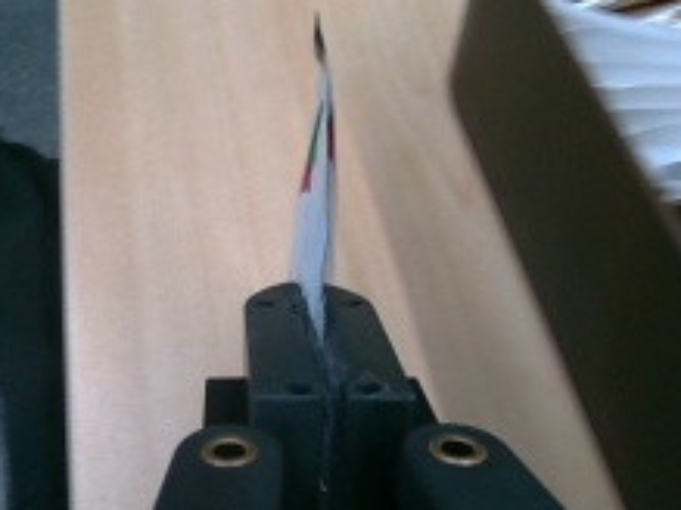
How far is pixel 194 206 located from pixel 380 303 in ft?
0.216

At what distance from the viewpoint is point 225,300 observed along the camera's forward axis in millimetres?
192

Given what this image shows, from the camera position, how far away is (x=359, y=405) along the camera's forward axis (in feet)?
0.258

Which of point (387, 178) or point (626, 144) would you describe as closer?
point (626, 144)

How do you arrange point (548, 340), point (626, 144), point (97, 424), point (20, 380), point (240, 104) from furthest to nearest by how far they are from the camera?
point (240, 104) → point (20, 380) → point (548, 340) → point (97, 424) → point (626, 144)

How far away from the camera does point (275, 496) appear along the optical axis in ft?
0.204

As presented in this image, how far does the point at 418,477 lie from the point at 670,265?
0.091 metres

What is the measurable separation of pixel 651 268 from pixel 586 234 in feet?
0.080

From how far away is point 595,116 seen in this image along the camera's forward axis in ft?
0.516

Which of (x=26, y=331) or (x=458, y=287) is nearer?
(x=458, y=287)

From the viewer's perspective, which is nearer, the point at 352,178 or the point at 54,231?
the point at 352,178

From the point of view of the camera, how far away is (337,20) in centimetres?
26.4

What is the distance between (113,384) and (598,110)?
0.442 ft

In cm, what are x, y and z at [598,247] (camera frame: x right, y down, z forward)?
(5.8, -0.1, 16.2)

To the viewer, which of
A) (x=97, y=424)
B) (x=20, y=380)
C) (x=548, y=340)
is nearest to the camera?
(x=97, y=424)

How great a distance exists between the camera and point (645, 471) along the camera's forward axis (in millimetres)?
155

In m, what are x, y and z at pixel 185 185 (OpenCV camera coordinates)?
(-0.050, -0.023, 0.215)

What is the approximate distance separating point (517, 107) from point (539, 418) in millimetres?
83

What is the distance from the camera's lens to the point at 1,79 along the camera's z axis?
3.431ft

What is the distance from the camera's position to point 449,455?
0.072m

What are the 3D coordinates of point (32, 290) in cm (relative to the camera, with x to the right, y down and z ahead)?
(-11.1, 1.3, 23.2)

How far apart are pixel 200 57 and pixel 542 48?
0.414 feet

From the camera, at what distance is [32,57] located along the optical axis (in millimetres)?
1073
